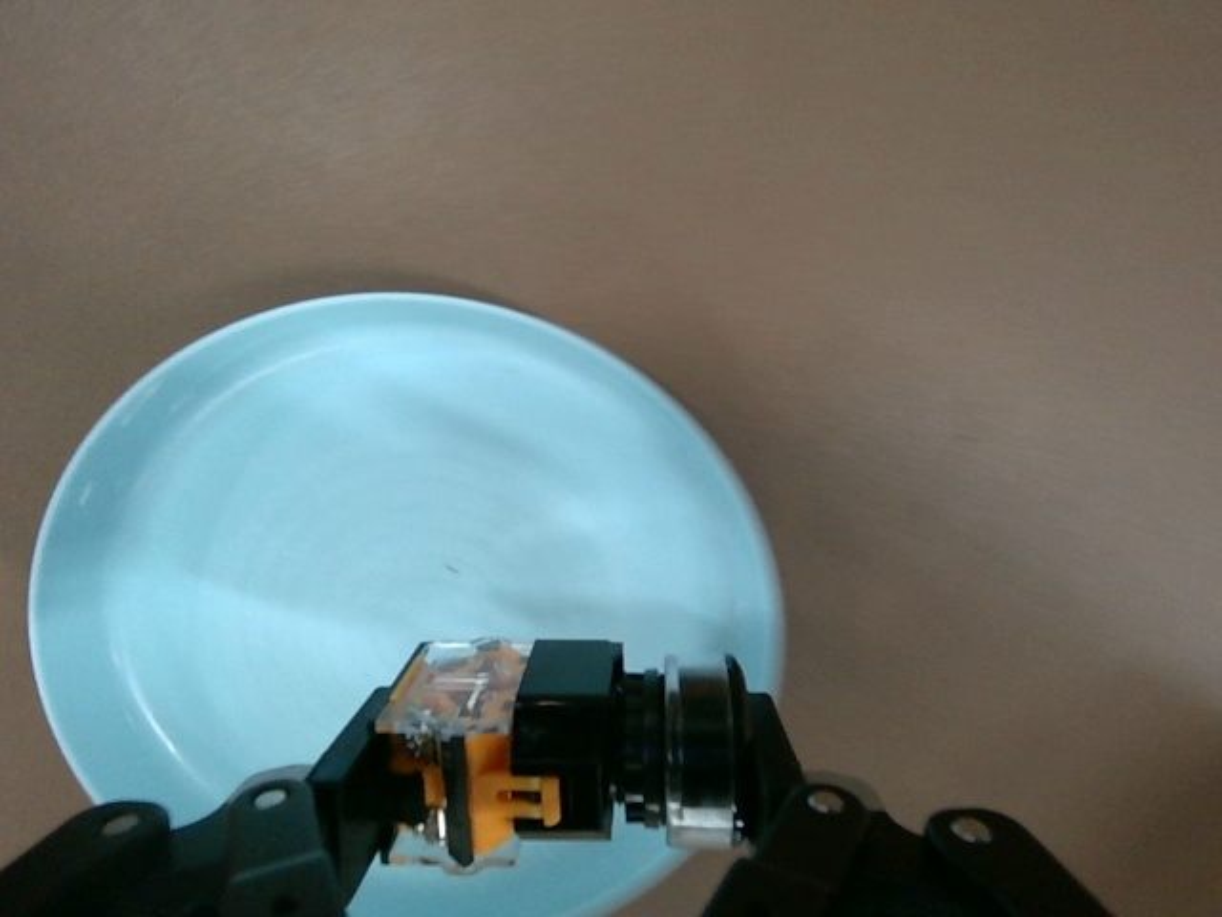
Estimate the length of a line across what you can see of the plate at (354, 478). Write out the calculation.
True size ~ 16.9 cm
Edge pixels: (31, 610), (720, 456)
Apparent size = sqrt((720 - 31)**2 + (610 - 456)**2) = 706 px
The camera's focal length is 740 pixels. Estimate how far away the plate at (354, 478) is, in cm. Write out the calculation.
Distance from the camera = focal length * true size / apparent size = 740 * 16.9 / 706 = 17.7 cm
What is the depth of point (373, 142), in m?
0.17
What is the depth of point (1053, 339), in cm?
19.8
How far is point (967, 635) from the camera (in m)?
0.22
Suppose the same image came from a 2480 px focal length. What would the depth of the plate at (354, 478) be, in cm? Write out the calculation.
Distance from the camera = focal length * true size / apparent size = 2480 * 16.9 / 706 = 59.4 cm
